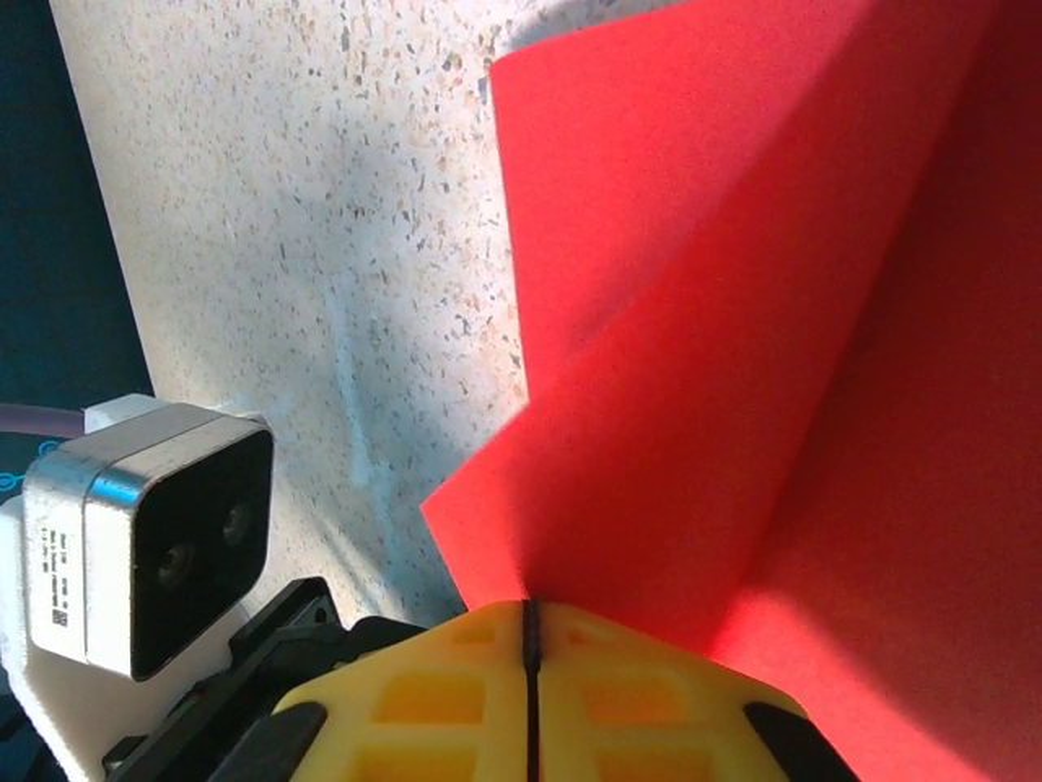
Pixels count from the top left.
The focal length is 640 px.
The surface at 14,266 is 0.069 m above the table.
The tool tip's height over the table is 0.029 m.
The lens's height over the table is 0.075 m.
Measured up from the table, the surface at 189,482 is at 0.059 m.
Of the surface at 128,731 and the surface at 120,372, the surface at 120,372 is lower.
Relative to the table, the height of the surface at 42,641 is 0.088 m.
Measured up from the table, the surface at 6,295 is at 0.080 m.
